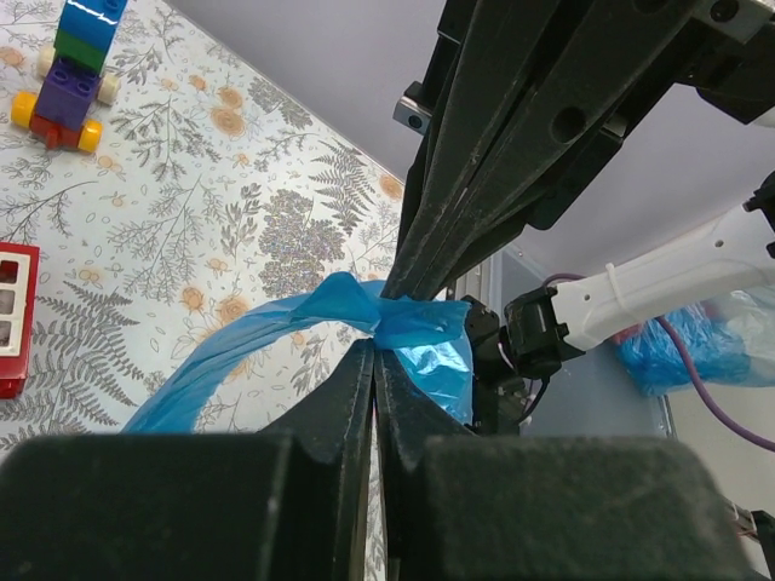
Q1. Suppose the arm on whichever side of the frame is closer handles the multicoloured toy-brick car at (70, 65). Is that the right-side arm?
A1. no

Q2. Would pushing the multicoloured toy-brick car toward the gripper mean moving it leftward in the camera's view?
A2. no

